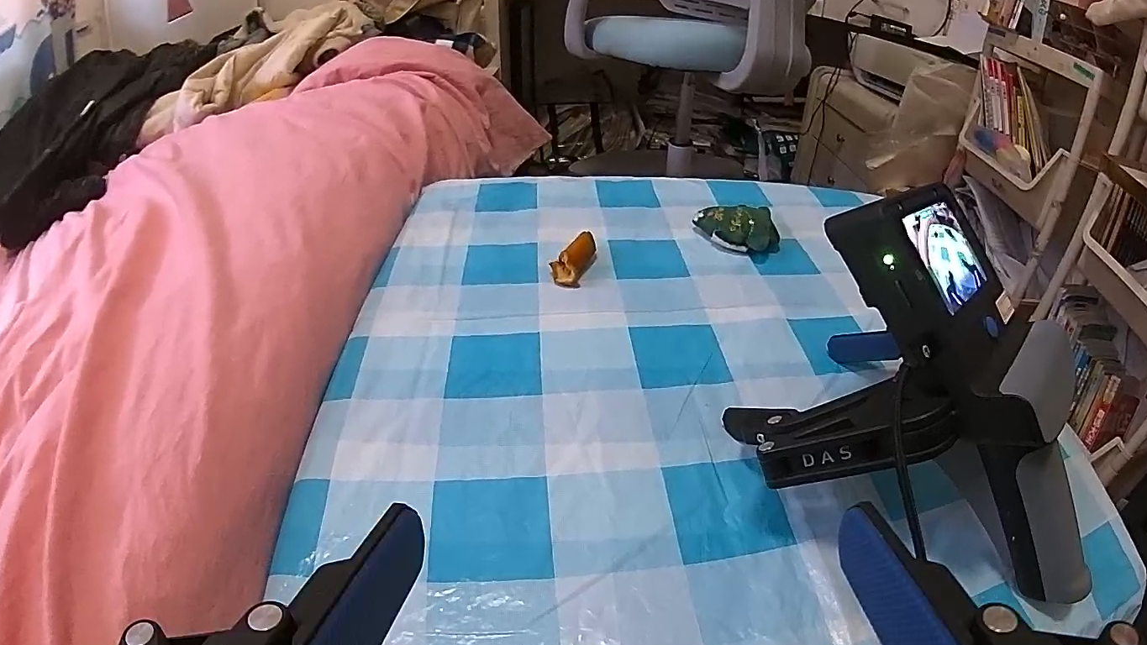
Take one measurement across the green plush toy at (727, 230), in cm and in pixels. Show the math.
Actual size ≈ 6.9 cm
Opposite edges: (696, 230), (777, 230)
Apparent size = 777 − 696 = 81 px
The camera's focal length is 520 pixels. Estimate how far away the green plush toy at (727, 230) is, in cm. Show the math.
Depth = focal length × actual size ÷ apparent size = 520 × 6.9 ÷ 81 = 44.3 cm
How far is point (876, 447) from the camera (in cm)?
18.6
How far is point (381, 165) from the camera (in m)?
0.433
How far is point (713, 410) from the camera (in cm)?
28.9
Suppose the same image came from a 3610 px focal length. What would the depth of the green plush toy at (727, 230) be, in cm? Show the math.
Depth = focal length × actual size ÷ apparent size = 3610 × 6.9 ÷ 81 = 307.5 cm
